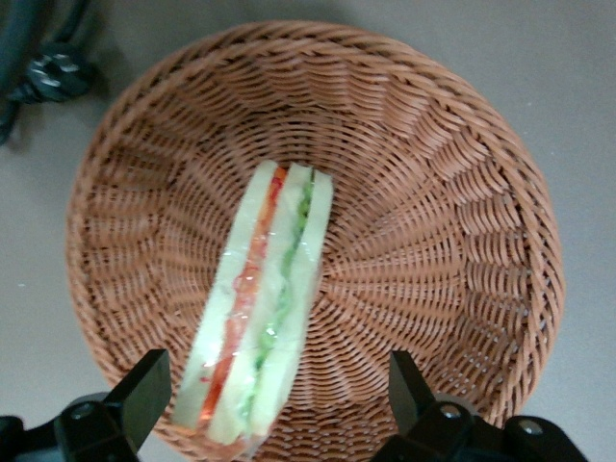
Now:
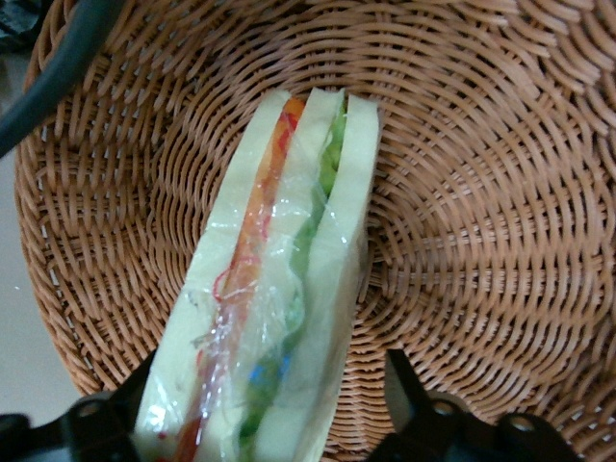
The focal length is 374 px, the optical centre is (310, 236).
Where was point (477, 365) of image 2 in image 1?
[387, 344]
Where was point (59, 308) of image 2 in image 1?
[90, 300]
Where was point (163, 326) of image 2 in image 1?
[162, 317]
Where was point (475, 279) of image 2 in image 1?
[386, 288]
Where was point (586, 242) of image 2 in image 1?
[450, 267]
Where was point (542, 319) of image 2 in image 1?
[425, 313]
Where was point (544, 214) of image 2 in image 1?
[426, 249]
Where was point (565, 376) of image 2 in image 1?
[439, 351]
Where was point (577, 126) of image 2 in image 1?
[446, 199]
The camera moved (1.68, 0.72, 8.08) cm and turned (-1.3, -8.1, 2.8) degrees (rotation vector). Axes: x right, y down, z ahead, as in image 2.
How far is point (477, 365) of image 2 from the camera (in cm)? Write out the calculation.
Same point in image 1: (387, 344)
Lens distortion: small
Without the rotation = (387, 344) rotated by (1.3, 8.1, -2.8) degrees = (449, 334)
Disparity in y = 334 − 365 = -31 px
Pixels from centre = 334 − 236 = 98 px
Depth = (focal length × move down − pixels from centre × move ahead) ÷ disparity = (374 × 0.72 − 98 × 8.08) ÷ (-31) = (269.28 − 791.84) ÷ (-31) = -522.56 ÷ (-31) = 16.9 cm
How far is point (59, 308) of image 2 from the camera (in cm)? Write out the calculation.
Same point in image 1: (90, 300)
Lens distortion: small
Without the rotation = (90, 300) rotated by (1.3, 8.1, -2.8) degrees = (160, 296)
Disparity in x = 160 − 59 = 101 px
Pixels from centre = 160 − 310 = -150 px
Depth = (focal length × move right − pixels from centre × move ahead) ÷ disparity = (374 × 1.68 − (-150) × 8.08) ÷ 101 = (628.32 − (-1212)) ÷ 101 = 1840.32 ÷ 101 = 18.2 cm
